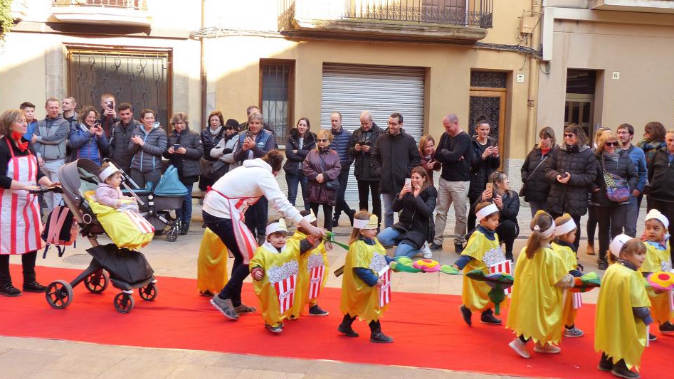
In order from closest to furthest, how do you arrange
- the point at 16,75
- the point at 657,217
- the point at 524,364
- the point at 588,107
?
1. the point at 524,364
2. the point at 657,217
3. the point at 16,75
4. the point at 588,107

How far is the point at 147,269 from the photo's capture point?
281 inches

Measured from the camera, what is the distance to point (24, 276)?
295 inches

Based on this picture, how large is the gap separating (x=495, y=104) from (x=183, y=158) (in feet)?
26.3

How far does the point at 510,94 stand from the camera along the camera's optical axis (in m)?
16.0

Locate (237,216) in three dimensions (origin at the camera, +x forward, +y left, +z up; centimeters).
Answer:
(665, 92, -25)

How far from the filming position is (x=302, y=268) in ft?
21.8

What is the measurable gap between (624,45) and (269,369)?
13432mm

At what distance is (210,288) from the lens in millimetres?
7446

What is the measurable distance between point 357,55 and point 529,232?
5.75m

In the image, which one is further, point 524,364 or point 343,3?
point 343,3

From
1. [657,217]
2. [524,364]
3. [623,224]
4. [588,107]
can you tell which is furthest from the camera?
[588,107]

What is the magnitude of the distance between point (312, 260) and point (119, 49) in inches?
377

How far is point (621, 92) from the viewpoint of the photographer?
52.8ft

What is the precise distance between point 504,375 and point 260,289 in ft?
7.14

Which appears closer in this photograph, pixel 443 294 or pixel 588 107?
pixel 443 294

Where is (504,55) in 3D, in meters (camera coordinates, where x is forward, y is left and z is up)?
(15.82, -3.70, 2.95)

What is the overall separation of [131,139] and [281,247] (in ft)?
17.7

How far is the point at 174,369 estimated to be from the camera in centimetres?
536

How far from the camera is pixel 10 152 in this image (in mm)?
7142

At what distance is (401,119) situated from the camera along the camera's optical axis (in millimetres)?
10444

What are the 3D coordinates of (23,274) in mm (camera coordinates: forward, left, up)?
(7549, 3298, -890)

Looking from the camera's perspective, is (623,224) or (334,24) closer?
(623,224)
